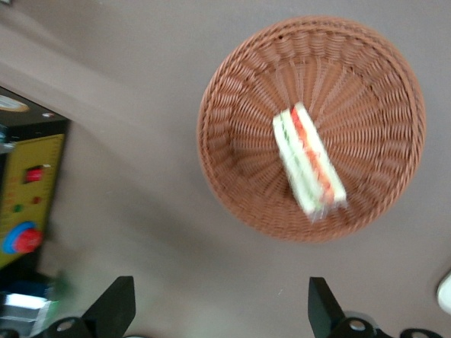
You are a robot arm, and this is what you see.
Q1. To drag the sandwich toward the centre of the photo, which way should it be pulled, right or left?
A1. left

Q2. Quick one, camera's view: which side of the sandwich is closer to the gripper, left or right?
A2. left

